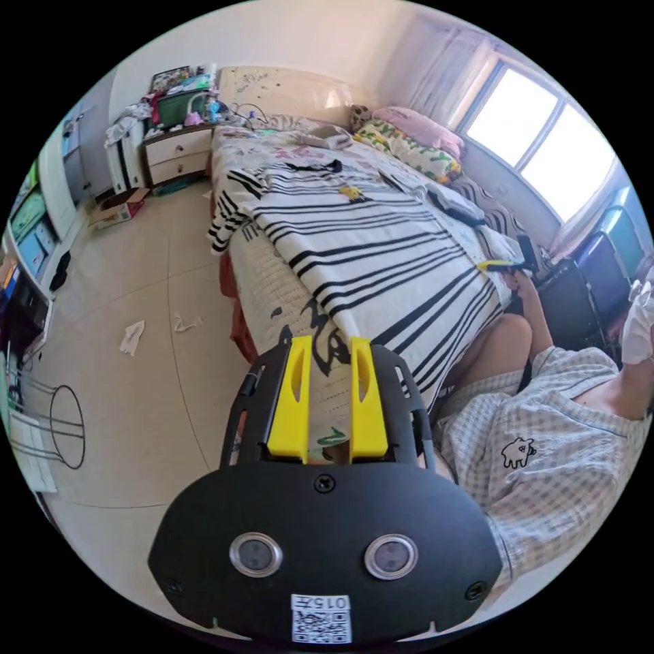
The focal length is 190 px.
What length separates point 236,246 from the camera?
299mm

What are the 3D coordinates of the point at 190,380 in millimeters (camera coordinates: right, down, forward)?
(-499, 171, 559)

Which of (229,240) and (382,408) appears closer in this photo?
(382,408)

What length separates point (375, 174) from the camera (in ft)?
1.95

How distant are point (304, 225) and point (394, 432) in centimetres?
34.1

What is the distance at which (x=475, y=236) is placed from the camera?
67.0 cm

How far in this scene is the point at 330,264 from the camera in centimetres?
26.6

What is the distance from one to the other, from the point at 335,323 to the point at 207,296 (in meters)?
0.74

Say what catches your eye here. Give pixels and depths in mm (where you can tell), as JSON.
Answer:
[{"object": "window", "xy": [537, 135]}, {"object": "floor", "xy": [136, 382]}, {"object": "striped t-shirt", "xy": [367, 253], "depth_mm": 315}]

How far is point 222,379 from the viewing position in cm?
59.4

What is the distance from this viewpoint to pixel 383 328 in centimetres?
23.0

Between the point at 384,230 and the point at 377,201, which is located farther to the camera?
the point at 377,201

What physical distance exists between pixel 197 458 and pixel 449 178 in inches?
95.18

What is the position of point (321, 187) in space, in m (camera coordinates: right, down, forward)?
(-0.023, -0.379, 0.414)

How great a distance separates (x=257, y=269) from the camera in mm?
263

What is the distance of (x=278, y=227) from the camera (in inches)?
10.60

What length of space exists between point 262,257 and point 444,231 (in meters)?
0.59

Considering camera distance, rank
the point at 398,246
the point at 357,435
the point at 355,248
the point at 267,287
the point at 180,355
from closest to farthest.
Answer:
the point at 357,435
the point at 267,287
the point at 355,248
the point at 398,246
the point at 180,355
